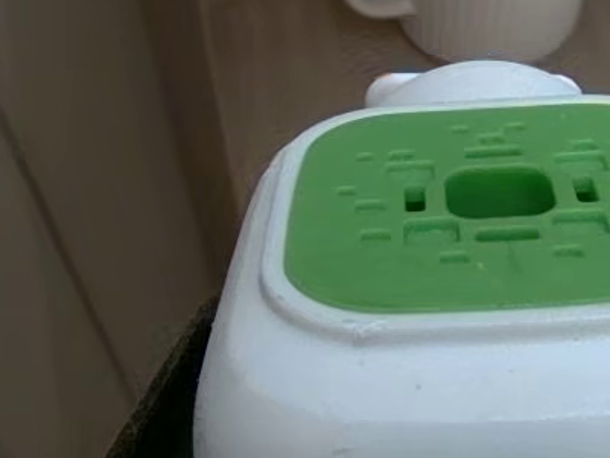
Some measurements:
Can you tell how far the point at (559, 416) is from the camera? Roughly is fine.
About 7cm from the camera.
Give the depth of the point at (559, 198) relative to the camera. Roughly is fine.
It's roughly 9cm from the lens.
Given the point at (311, 73) and the point at (400, 376), return the one closer to the camera.
Should be the point at (400, 376).
Tell me the distance from the viewpoint to the point at (63, 399). Roughly is fine.
It's roughly 77cm from the lens.
So how far away from us is the point at (528, 143) in this picture? Roughly is fine.
10cm.
Does the point at (245, 437) lie beyond 10cm of the camera?
Nope.
I'm wondering how far the point at (311, 73) is from the point at (63, 399). Roughly is fine.
It's about 41cm.
How far does the point at (528, 143) sit from the point at (245, 437)? Roughly is fine.
Estimated: 4cm.
